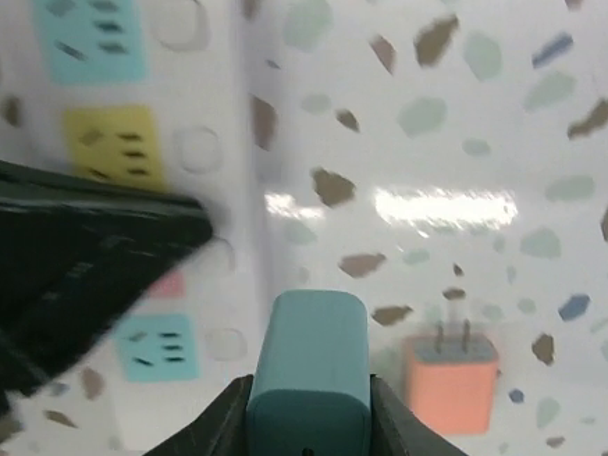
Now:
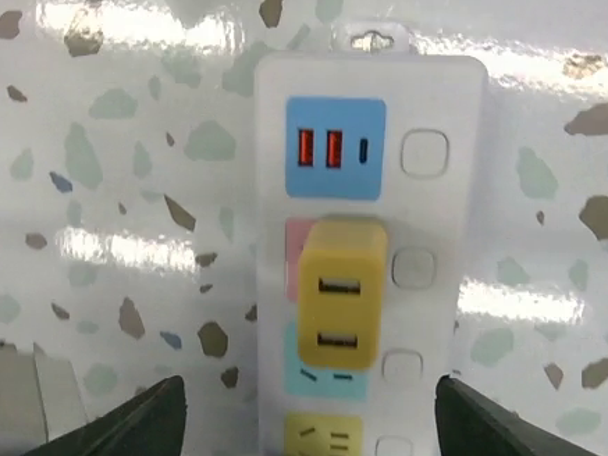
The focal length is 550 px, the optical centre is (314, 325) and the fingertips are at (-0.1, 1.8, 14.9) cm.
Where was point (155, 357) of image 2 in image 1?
out of view
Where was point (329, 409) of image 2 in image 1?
[108, 98]
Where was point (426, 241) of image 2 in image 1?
out of view
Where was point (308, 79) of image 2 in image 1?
out of view
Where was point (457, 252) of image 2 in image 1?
out of view
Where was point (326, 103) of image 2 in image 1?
out of view
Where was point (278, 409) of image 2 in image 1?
[52, 106]
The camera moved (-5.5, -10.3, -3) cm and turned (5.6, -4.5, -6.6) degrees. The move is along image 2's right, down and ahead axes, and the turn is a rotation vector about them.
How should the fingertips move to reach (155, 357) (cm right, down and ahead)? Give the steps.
Same point in image 1: out of view, so can't triangulate
Estimated depth ≈ 26.8 cm
Right of the camera = (x - centre x) * depth / focal length = (155 - 314) * 26.8 / 550 = -7.7 cm
Down from the camera = (y - centre y) * depth / focal length = (357 - 325) * 26.8 / 550 = 1.6 cm
From the fingertips = (right, down, depth) - fingertips = (-7.7, 1.6, 26.8) - (-0.1, 1.8, 14.9) = (-7.6, -0.2, 11.9) cm
Would closing now pinch that exact spot? no
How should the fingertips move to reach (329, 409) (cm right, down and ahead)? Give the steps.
Same point in image 1: (108, 98)
Lens distortion: small
Corrected for the turn = (108, 98) rotated by (-5.6, 4.5, 6.6) degrees = (185, 145)
Parallax in y = 145 - 409 = -264 px
Pixels from centre = 145 - 325 = -180 px
Depth = (focal length * move down - pixels from centre * move ahead) / parallax = (550 * (-10.3) - (-180) * (-3)) / (-264) = (-5665 - 540) / (-264) = -6205 / (-264) = 23.5 cm
Right of the camera = (x - centre x) * depth / focal length = (329 - 314) * 23.5 / 550 = 0.6 cm
Down from the camera = (y - centre y) * depth / focal length = (409 - 325) * 23.5 / 550 = 3.6 cm
From the fingertips = (right, down, depth) - fingertips = (0.6, 3.6, 23.5) - (-0.1, 1.8, 14.9) = (0.7, 1.8, 8.6) cm
Would closing now pinch that exact spot? no
